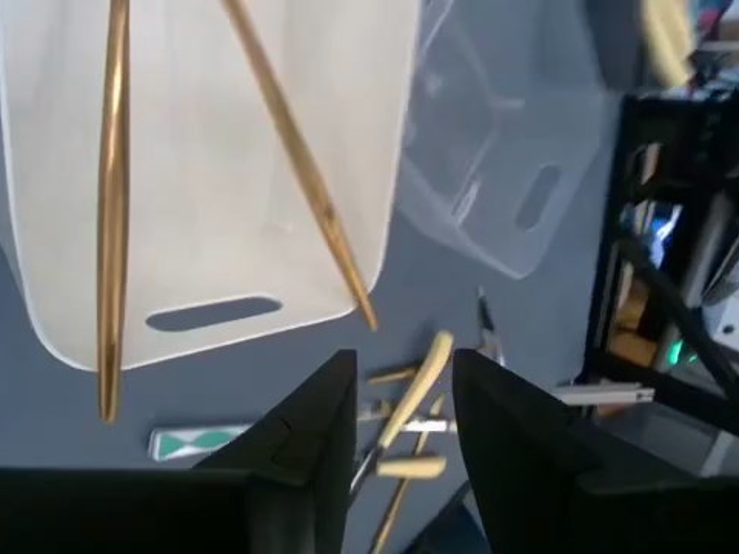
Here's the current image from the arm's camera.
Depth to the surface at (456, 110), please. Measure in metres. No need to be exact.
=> 0.36 metres
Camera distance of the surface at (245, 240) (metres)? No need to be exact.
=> 0.26 metres
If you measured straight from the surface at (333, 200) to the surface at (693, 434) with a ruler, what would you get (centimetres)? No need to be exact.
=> 257 centimetres
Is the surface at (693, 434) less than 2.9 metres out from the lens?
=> yep
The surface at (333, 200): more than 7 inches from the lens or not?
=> yep
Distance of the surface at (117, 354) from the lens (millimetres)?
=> 145 millimetres
